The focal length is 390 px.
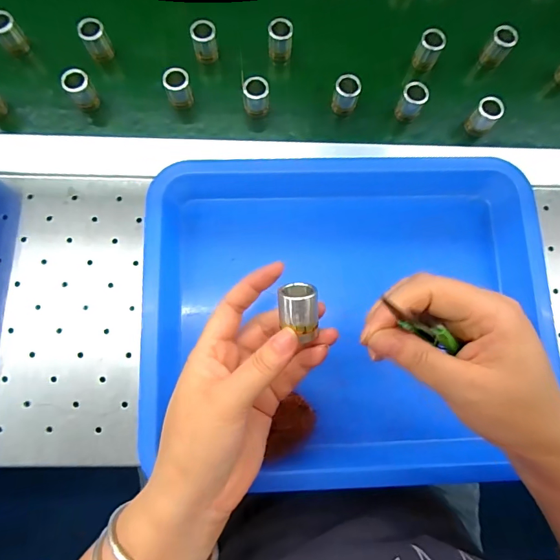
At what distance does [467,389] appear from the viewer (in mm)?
181

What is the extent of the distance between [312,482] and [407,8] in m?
0.500

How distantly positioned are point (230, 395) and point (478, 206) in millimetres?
281

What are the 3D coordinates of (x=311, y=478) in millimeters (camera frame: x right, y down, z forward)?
(24, 151, 293)

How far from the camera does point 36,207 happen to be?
1.129 feet

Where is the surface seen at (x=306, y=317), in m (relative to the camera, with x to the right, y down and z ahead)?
(0.015, 0.021, 0.222)

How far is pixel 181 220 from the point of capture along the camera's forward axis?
32.8 centimetres

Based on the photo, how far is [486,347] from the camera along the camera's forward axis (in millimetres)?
184

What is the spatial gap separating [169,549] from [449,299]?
19.4 centimetres

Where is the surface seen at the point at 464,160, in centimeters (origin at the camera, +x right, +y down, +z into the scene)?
(16.3, -10.5, 34.1)

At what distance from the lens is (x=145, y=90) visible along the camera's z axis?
37.7cm

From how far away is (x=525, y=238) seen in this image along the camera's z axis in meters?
0.323

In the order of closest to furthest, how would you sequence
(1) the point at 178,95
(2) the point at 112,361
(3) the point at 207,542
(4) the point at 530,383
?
(4) the point at 530,383, (3) the point at 207,542, (2) the point at 112,361, (1) the point at 178,95

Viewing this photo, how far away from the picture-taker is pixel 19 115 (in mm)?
373

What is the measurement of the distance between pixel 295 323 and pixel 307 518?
0.195 metres

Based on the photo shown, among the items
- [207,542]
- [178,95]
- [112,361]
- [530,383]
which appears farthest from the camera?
[178,95]

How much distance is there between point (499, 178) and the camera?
33.2cm

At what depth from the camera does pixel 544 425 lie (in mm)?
182

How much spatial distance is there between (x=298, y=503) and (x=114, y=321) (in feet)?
0.779

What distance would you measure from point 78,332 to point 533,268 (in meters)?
0.382

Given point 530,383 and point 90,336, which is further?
point 90,336

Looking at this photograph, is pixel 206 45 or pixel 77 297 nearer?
pixel 77 297

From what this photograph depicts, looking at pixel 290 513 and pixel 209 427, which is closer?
pixel 209 427
